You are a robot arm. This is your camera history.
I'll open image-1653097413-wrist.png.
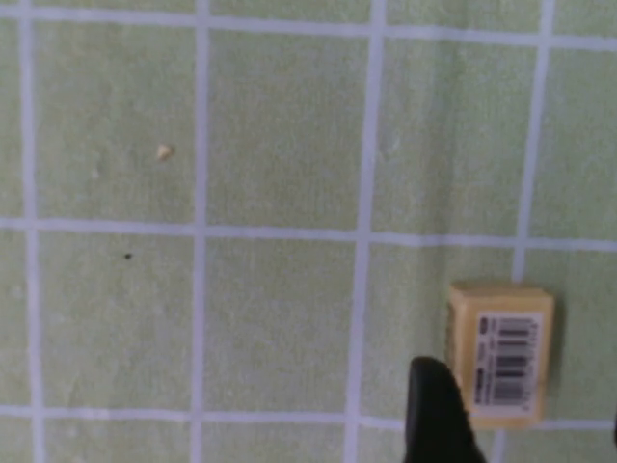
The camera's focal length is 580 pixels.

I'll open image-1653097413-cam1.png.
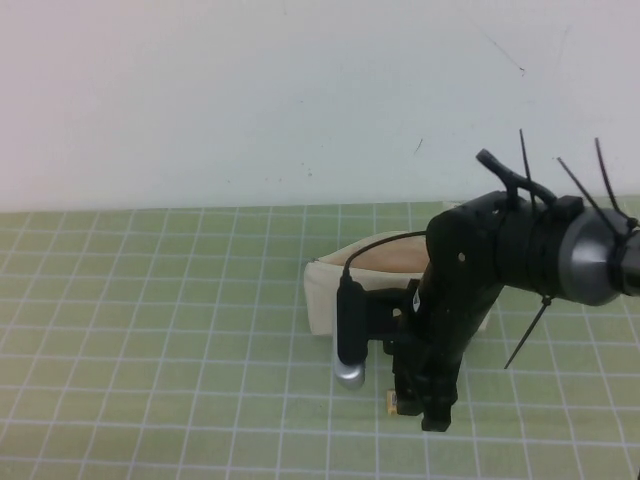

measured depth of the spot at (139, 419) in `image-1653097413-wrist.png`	6.7in
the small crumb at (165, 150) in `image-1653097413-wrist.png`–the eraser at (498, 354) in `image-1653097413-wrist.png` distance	4.1in
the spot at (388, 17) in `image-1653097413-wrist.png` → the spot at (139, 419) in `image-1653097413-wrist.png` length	5.2in
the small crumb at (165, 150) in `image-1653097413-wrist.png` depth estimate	6.0in
